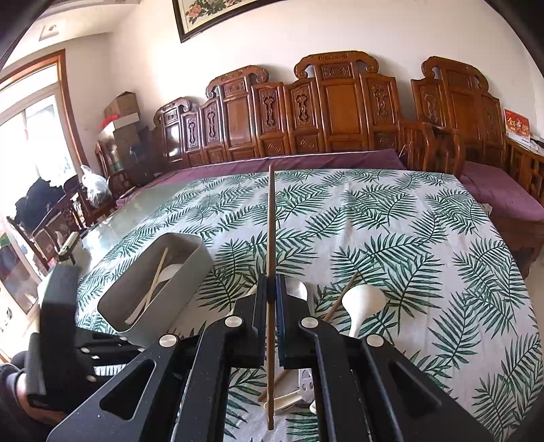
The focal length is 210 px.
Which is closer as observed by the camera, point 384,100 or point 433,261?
point 433,261

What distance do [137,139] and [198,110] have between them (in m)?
0.783

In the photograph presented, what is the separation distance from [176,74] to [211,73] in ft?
1.293

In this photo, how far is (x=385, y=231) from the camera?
32.4 cm

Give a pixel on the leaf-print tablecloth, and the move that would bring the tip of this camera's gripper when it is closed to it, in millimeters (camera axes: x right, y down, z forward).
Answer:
(425, 244), offset (248, -12, 142)

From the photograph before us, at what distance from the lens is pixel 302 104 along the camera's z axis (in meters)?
1.096

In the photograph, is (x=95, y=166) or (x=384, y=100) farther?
(x=95, y=166)

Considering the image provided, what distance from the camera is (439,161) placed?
56.7 cm

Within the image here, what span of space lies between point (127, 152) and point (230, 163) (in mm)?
1147

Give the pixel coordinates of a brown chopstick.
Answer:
[270, 224]

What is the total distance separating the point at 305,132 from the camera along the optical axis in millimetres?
1156

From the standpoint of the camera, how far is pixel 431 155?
0.499 m

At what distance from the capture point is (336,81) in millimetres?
953

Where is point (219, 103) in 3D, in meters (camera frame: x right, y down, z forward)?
(-0.378, -0.917, 1.300)

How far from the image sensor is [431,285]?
8.40 inches

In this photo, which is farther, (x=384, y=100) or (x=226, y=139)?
(x=226, y=139)

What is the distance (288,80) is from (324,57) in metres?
0.287

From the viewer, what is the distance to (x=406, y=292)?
0.719 ft

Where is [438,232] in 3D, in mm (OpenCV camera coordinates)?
(298, 5, 286)
